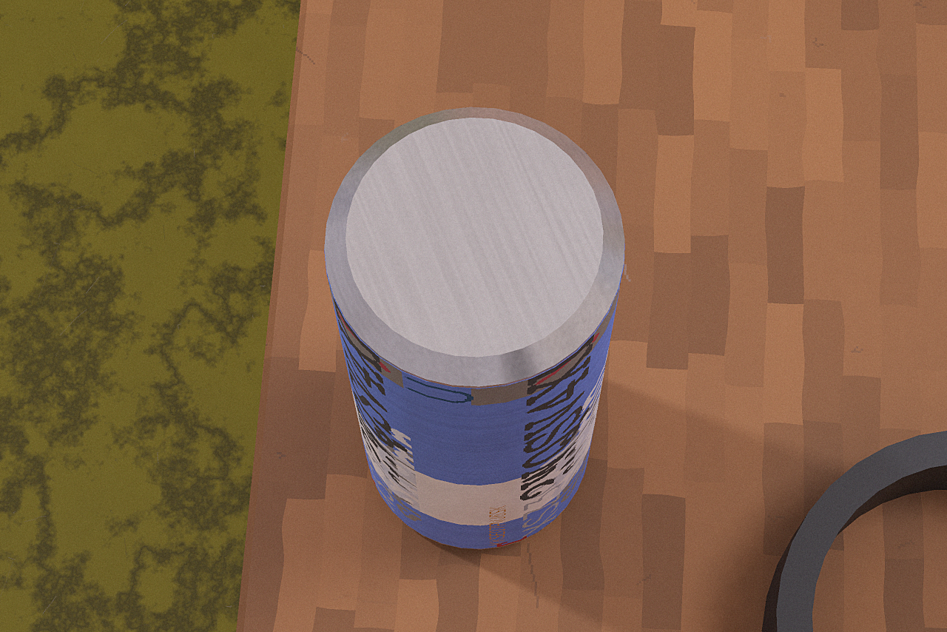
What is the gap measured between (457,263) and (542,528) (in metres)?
0.131

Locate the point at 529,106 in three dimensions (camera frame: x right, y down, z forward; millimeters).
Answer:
(14, -53, 496)

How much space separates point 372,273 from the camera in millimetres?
337

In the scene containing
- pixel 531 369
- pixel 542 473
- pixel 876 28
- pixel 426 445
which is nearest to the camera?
pixel 531 369

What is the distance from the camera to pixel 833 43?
1.644 ft

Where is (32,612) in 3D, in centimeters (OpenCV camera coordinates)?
(-26.7, 17.9, 117.9)

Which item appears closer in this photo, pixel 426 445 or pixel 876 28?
pixel 426 445

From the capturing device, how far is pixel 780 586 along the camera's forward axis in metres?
0.430

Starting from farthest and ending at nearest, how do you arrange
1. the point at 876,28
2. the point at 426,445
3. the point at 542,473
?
1. the point at 876,28
2. the point at 542,473
3. the point at 426,445

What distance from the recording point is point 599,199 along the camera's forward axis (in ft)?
1.123

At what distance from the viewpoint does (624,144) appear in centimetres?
49.2

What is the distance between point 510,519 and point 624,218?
9.3 centimetres

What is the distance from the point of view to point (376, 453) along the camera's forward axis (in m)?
0.414

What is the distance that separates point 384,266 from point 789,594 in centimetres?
14.3

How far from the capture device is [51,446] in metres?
1.214

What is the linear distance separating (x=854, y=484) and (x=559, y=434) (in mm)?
89

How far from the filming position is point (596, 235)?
0.339 meters

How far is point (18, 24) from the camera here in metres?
1.312

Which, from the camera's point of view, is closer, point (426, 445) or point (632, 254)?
point (426, 445)

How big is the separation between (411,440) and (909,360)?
152mm

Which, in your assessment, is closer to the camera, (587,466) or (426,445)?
(426,445)

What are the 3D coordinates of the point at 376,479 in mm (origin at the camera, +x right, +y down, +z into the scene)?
(-22, 38, 447)

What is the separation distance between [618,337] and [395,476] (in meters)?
0.083
